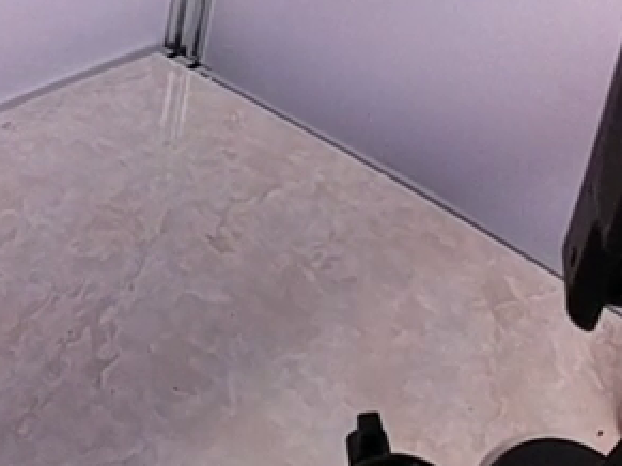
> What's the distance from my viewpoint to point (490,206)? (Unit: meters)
Around 0.678 metres.
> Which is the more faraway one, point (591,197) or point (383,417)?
Point (383,417).
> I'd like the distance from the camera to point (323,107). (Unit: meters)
Around 0.740 metres.
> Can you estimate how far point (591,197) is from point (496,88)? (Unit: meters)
Around 0.562 metres.
